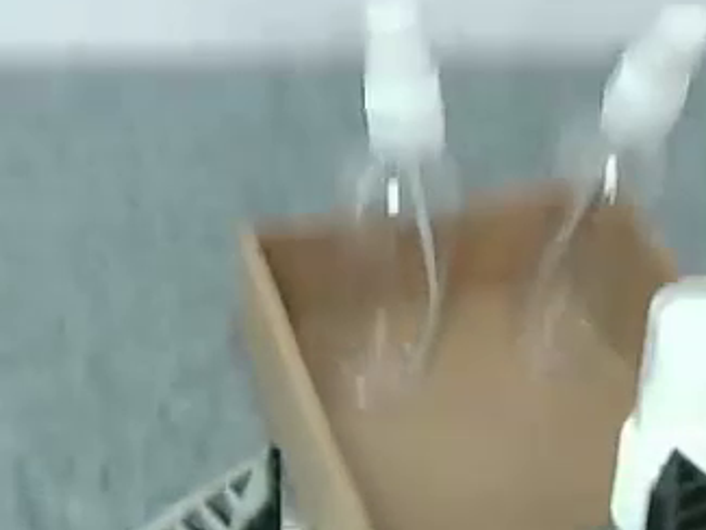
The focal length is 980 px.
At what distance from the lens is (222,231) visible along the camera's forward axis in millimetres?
440

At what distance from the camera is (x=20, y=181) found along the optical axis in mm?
454

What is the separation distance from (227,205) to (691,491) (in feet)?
1.155

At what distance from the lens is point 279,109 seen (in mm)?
494

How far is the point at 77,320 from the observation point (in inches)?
16.02

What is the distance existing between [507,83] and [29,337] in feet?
0.990

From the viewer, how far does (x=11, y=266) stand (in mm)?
423

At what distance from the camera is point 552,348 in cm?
41.8

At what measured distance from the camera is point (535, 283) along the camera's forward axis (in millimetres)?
431

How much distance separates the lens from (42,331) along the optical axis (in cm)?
40.3

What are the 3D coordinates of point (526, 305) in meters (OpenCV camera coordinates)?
(0.077, 0.018, 0.430)

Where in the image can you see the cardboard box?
(326,491)

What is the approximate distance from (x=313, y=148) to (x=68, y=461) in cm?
19.1

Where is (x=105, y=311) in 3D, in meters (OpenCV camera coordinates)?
(-0.102, 0.020, 0.411)

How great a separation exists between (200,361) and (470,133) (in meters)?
0.216
